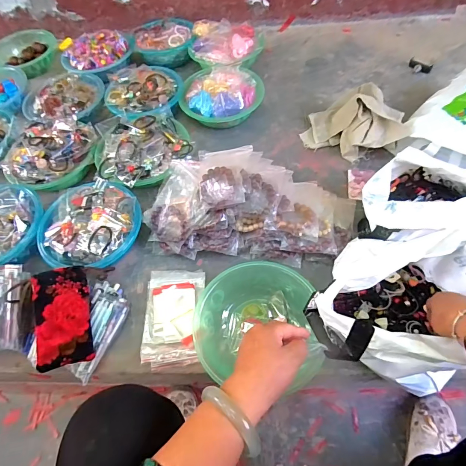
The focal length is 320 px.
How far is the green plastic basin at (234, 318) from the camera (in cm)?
60.6
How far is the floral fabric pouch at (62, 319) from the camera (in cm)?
58.8
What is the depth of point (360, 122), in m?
0.784
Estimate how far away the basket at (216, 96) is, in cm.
92.3
